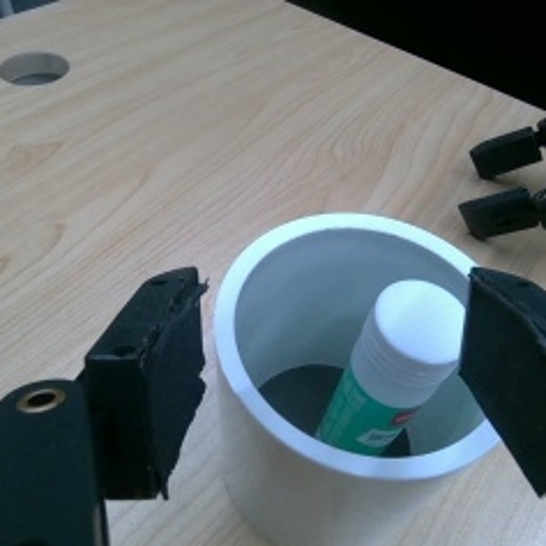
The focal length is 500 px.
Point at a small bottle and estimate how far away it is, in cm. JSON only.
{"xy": [406, 346], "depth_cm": 12.2}
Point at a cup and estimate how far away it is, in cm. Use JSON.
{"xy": [321, 498], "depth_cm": 13.0}
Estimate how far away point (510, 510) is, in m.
0.201
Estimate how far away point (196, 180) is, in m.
0.311
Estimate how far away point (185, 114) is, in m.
0.356
